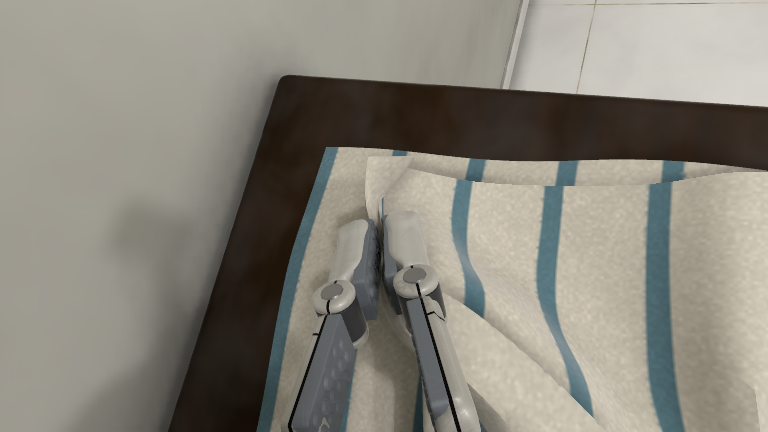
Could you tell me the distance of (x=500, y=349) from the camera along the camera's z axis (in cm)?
12.6

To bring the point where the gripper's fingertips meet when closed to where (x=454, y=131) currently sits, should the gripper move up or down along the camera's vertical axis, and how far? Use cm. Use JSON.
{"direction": "up", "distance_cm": 5.7}

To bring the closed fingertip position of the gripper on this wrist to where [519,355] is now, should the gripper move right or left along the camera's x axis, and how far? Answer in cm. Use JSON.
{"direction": "right", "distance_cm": 4.4}

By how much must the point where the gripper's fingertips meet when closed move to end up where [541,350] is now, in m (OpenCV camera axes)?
(0.056, 0.033, 0.009)

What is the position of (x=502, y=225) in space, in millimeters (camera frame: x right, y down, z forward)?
(52, 4, 173)

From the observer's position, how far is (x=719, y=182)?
0.15 metres

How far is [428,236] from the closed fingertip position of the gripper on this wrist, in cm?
3.4

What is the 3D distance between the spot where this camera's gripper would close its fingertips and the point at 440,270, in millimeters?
26

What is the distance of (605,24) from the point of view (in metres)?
1.04

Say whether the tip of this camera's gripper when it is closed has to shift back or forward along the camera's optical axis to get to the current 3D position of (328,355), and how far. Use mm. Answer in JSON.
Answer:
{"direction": "back", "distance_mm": 41}

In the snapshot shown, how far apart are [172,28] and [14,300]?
5.18 inches

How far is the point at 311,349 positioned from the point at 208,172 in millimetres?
163

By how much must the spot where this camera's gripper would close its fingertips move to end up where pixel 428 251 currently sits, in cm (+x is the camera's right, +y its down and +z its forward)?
(1.8, -0.1, 2.1)

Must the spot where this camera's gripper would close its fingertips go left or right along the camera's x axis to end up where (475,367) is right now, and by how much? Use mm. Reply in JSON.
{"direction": "right", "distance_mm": 29}

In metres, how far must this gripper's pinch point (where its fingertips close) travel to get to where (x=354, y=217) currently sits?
0.08

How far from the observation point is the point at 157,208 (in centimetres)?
19.6

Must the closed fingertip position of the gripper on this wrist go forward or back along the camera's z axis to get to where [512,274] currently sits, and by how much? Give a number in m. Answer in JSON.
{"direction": "forward", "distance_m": 0.038}

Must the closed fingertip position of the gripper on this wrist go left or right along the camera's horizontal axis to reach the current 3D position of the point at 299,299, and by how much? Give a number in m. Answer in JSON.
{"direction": "left", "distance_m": 0.043}

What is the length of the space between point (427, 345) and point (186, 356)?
202mm

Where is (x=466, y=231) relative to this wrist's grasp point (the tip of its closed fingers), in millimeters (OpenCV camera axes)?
(36, -8, 42)
